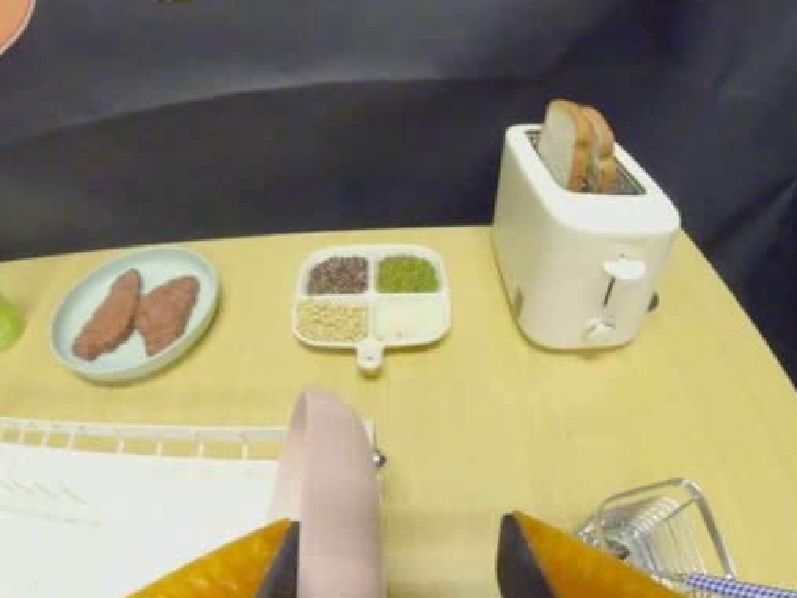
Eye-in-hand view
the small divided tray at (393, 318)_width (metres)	0.165
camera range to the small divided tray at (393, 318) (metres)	0.516
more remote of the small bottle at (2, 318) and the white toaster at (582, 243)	small bottle
